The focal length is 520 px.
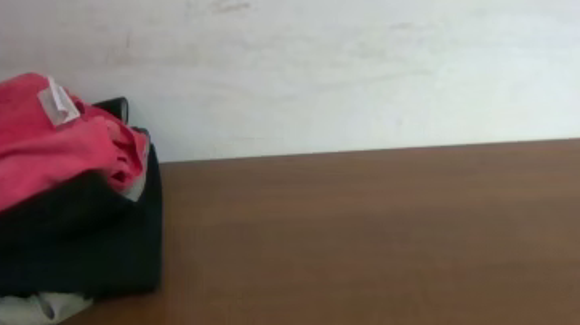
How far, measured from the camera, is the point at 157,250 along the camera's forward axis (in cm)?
41.9

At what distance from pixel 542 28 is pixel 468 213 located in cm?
25.7

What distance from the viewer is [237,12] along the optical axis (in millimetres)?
574

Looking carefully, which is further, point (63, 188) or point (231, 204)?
point (231, 204)

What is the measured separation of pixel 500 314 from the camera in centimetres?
34.7

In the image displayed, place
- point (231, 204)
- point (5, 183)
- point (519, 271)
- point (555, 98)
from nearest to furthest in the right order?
point (519, 271)
point (5, 183)
point (231, 204)
point (555, 98)

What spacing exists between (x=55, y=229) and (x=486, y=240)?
34.4cm

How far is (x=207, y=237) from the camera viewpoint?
475 mm

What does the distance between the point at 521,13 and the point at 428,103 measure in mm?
143

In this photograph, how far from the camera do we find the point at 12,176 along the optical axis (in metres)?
0.423

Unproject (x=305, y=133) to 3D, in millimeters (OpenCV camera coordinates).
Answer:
(20, -33, 628)

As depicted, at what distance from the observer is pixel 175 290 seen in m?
0.408

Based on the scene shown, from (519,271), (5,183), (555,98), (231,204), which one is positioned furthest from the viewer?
(555,98)

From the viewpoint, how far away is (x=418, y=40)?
584 mm

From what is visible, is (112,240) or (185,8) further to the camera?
(185,8)

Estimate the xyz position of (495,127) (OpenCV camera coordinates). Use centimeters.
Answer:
(25.5, -4.4, 62.4)

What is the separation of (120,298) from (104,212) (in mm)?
67

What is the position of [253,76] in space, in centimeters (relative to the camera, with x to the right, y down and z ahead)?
(-3.8, -9.5, 60.0)

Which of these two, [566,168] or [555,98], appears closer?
[566,168]

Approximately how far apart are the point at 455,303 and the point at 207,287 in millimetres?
190

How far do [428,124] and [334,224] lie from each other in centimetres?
21.8

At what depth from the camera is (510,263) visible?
40.2cm

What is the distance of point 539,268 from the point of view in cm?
39.2
